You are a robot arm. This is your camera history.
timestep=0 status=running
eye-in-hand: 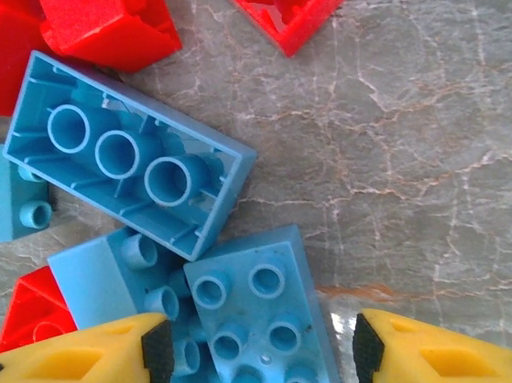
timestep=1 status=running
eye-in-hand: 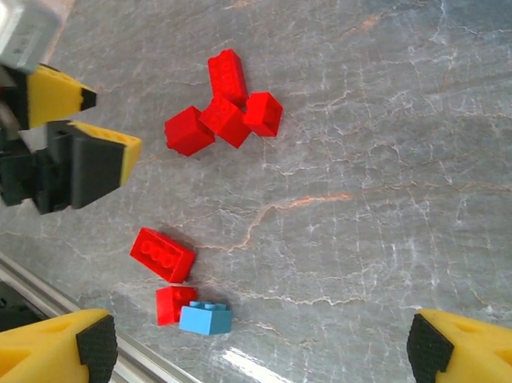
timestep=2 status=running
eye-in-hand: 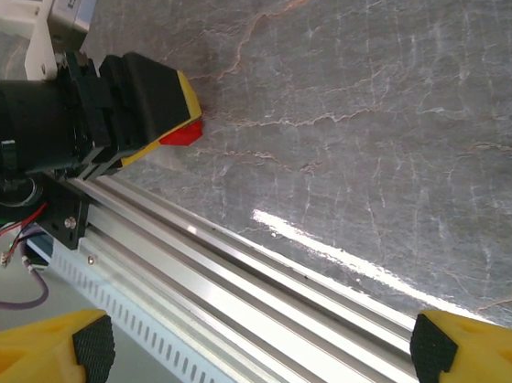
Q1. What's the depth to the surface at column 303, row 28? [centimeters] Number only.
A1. 24.5

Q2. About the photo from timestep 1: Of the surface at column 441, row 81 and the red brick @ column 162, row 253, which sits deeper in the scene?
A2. red brick @ column 162, row 253

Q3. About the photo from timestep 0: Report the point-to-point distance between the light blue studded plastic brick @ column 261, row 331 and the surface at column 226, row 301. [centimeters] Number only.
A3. 1.3

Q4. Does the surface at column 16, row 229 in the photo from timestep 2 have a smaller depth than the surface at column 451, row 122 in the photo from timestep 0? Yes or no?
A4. No.

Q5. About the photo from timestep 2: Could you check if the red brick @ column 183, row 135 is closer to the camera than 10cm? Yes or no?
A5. No.

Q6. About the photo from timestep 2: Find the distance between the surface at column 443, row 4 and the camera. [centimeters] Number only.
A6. 19.8

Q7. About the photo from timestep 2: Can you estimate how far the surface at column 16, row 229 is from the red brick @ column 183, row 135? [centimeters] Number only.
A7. 36.7

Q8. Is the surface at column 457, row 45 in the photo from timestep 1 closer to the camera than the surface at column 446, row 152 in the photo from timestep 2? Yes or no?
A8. No.

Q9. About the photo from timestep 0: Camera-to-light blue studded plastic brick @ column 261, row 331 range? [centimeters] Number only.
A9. 9.9

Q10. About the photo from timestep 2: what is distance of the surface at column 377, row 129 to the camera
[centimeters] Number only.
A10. 22.2

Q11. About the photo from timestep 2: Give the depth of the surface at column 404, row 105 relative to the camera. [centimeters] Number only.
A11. 21.2

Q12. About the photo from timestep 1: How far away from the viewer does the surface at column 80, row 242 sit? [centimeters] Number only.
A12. 44.3

